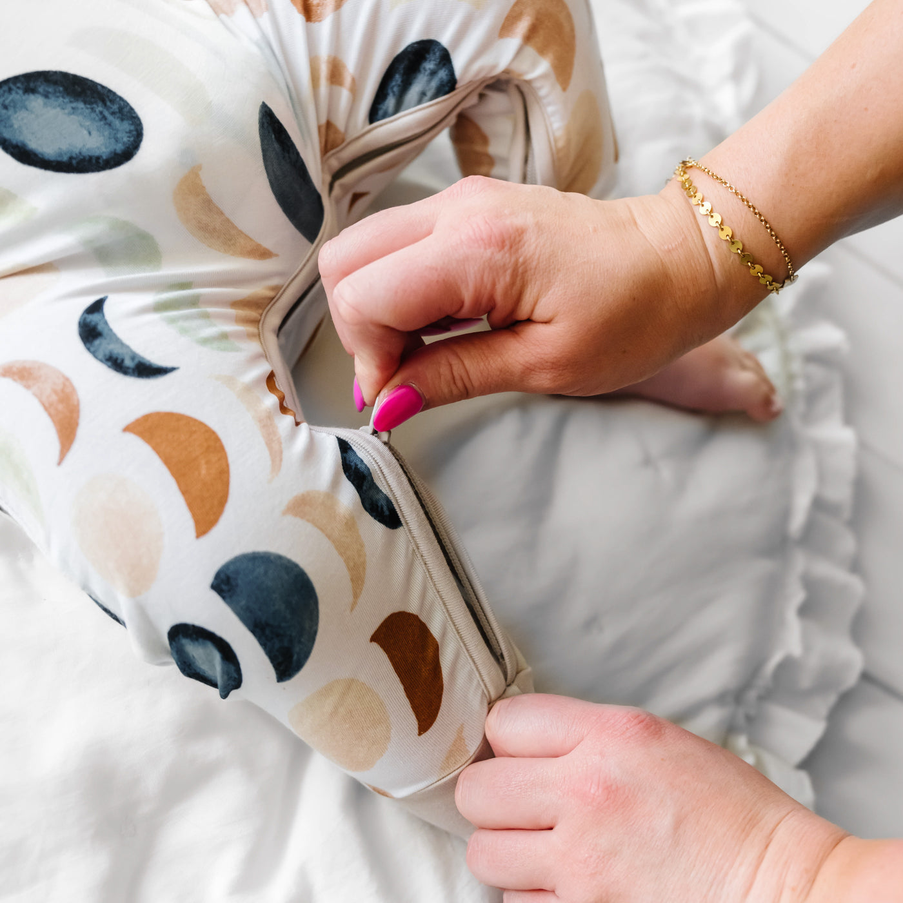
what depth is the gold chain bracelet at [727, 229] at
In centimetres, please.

Around 39.2 cm.

